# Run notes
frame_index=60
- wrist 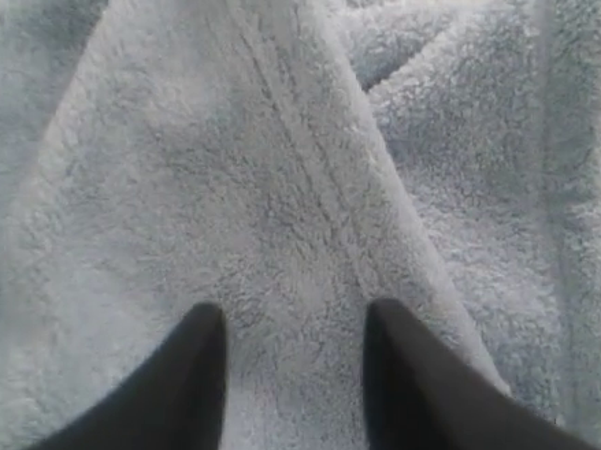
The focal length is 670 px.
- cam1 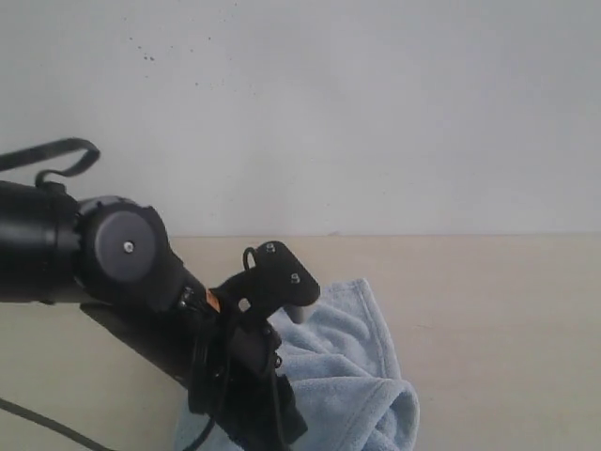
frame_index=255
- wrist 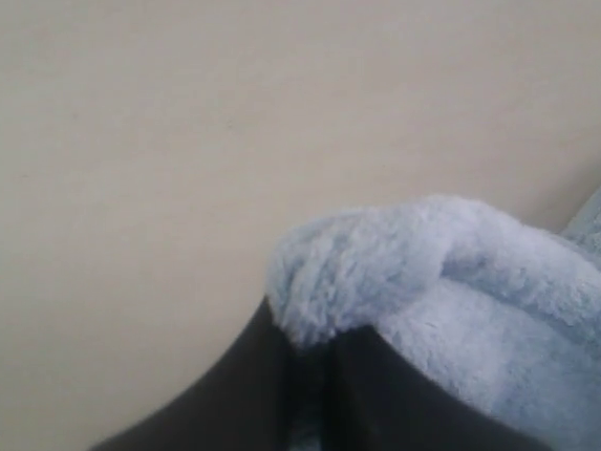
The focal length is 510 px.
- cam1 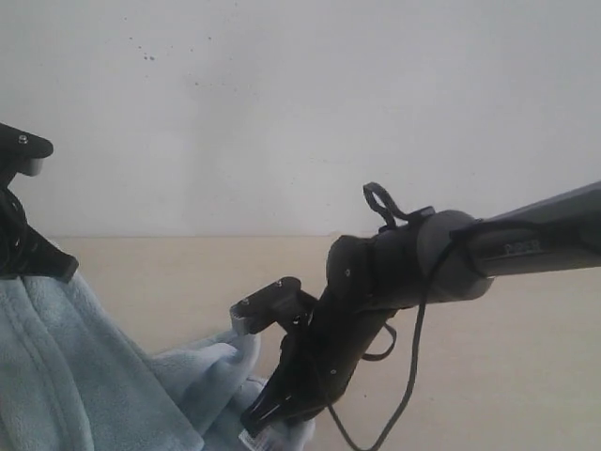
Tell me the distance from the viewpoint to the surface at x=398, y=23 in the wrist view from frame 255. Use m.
0.326 metres
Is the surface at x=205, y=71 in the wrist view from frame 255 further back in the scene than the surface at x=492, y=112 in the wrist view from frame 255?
Yes
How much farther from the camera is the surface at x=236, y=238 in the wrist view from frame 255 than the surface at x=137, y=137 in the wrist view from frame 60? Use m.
0.129 metres
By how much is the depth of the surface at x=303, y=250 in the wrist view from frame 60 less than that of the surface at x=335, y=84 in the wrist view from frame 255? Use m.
0.125 metres
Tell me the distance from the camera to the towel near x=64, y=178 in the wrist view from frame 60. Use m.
0.204 metres
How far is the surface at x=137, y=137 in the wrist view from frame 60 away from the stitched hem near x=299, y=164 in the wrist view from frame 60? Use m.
0.051 metres
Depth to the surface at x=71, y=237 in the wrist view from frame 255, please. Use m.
0.382 metres
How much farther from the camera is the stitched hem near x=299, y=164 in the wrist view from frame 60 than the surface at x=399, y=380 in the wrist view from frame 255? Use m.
0.128 metres
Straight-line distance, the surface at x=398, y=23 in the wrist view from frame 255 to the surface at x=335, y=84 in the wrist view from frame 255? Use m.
0.054 metres
